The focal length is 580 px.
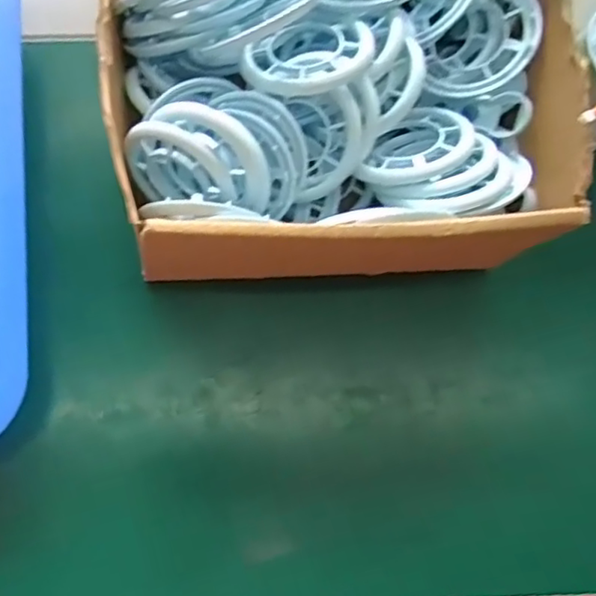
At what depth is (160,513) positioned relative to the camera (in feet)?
0.941

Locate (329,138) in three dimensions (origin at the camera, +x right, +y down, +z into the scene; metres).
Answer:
(0.010, -0.071, 0.279)

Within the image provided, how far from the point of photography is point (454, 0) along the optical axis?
0.298m

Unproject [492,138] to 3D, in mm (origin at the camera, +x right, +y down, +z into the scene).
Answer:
(85, -72, 303)

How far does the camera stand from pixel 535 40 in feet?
0.986

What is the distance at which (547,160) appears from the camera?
294 millimetres

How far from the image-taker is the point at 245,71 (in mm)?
269

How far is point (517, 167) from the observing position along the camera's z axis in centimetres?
29.6

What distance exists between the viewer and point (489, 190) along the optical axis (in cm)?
28.2

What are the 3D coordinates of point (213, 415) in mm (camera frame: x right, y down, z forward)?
(-44, 59, 282)

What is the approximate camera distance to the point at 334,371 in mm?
297

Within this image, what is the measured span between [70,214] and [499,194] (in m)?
0.196

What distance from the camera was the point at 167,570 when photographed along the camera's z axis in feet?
0.947
